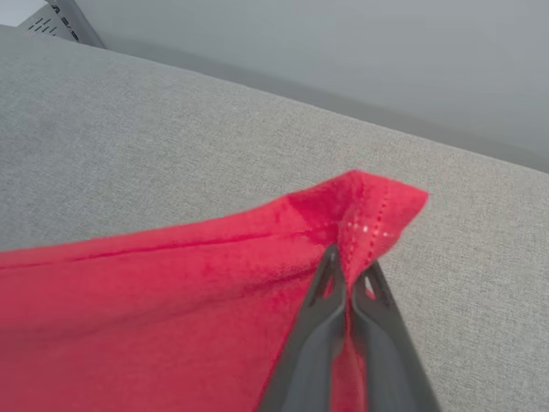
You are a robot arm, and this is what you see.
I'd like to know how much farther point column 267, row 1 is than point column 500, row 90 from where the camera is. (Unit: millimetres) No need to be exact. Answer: 79 millimeters
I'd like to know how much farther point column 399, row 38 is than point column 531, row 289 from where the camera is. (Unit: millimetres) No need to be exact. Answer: 199 millimeters
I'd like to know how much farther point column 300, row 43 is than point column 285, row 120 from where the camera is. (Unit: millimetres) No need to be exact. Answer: 181 millimeters
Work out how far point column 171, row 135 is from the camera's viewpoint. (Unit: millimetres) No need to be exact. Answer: 335 millimeters
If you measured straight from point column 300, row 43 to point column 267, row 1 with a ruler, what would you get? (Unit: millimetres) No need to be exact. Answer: 69 millimeters
